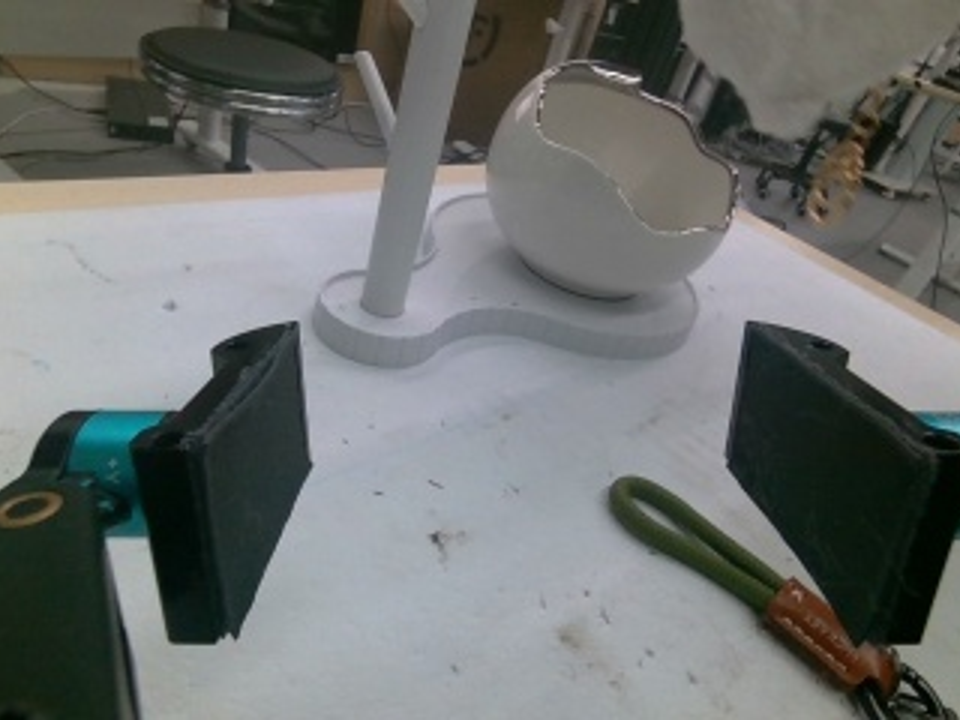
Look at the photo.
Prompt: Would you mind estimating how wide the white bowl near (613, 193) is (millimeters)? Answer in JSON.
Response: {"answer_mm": 125}

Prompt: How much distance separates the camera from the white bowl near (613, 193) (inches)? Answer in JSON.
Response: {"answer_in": 11.7}

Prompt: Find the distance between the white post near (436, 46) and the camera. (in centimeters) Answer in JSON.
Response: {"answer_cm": 22.9}

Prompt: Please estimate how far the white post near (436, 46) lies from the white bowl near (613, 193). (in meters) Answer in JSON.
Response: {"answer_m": 0.109}

